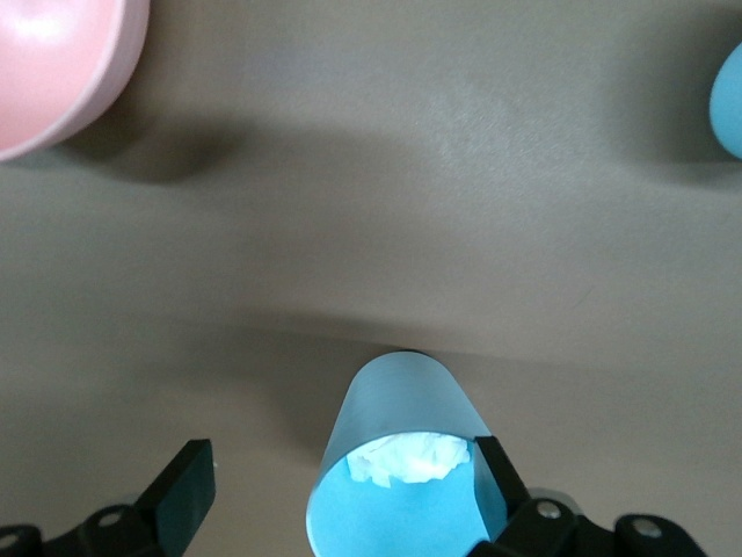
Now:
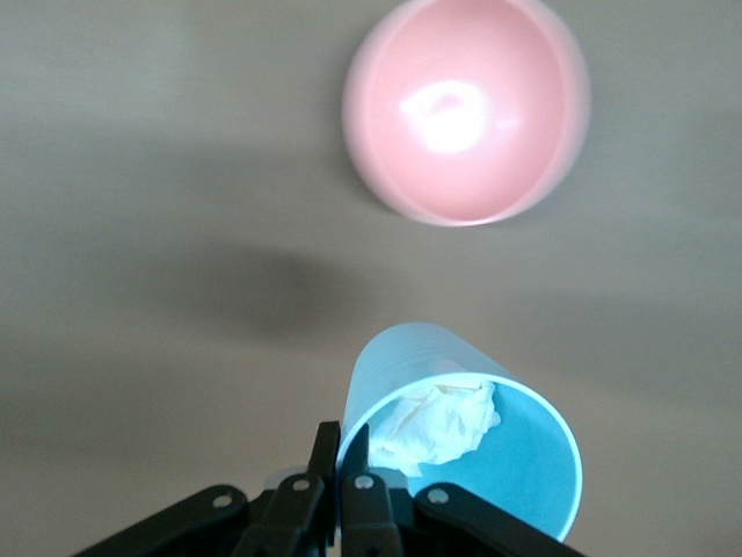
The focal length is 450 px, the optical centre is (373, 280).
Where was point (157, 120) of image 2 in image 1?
out of view
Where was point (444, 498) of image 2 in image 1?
on the gripper
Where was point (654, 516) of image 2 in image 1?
out of view
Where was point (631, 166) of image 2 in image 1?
[352, 77]
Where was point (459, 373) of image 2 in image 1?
moved
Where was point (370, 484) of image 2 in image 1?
on the gripper
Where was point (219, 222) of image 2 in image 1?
out of view
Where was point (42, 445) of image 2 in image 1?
out of view
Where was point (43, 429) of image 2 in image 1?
out of view
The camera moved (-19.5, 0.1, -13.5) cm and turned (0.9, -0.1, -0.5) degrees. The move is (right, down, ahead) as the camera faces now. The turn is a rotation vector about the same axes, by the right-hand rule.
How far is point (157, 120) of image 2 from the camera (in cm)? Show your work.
Match in image 1: out of view, so can't triangulate
Depth by eye ≈ 31.8 cm
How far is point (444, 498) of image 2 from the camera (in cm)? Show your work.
Match in image 1: it moves with the camera, so can't triangulate
Depth by eye ≈ 10.7 cm
